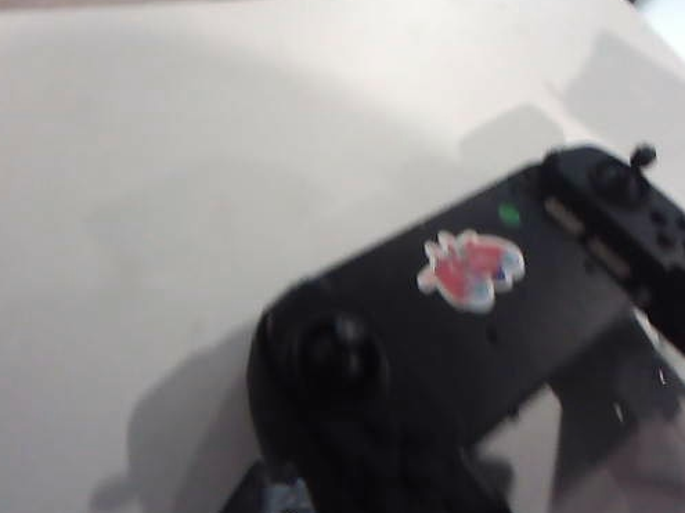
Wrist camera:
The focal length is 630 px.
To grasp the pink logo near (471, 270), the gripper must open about 3.9 cm.
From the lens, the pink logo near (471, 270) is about 25.4 cm away.
